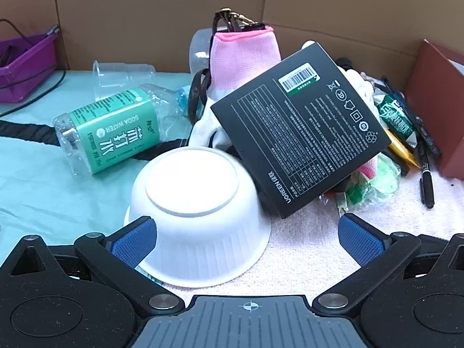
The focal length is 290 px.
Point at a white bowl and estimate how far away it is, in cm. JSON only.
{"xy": [199, 196], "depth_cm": 17.7}
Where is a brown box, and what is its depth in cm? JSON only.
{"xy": [459, 96], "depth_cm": 26.0}
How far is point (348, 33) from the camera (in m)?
0.369
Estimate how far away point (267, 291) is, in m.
0.179
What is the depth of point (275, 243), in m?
0.210
